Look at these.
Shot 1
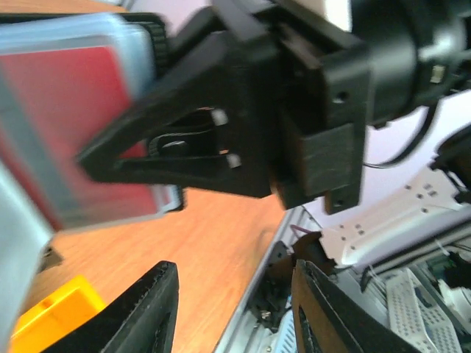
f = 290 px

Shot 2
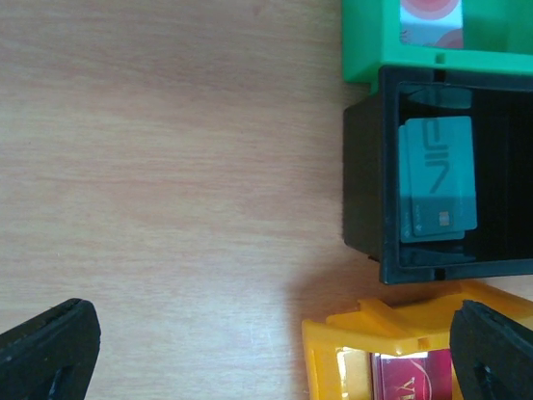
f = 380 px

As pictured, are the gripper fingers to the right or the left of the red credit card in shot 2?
Left.
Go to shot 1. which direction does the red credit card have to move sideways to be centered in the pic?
Right.
